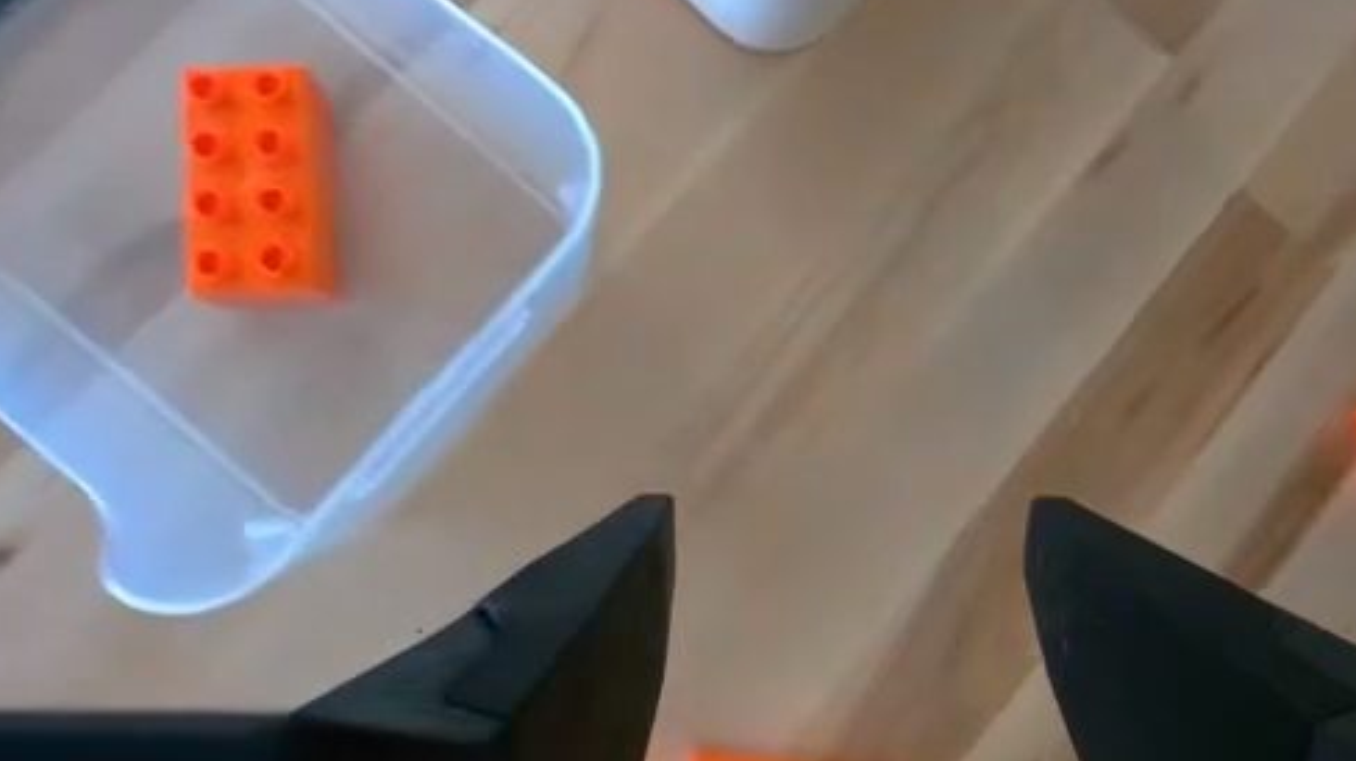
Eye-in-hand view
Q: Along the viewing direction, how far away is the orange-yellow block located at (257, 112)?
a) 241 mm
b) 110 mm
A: a
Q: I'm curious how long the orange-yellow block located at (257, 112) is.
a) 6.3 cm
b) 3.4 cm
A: a
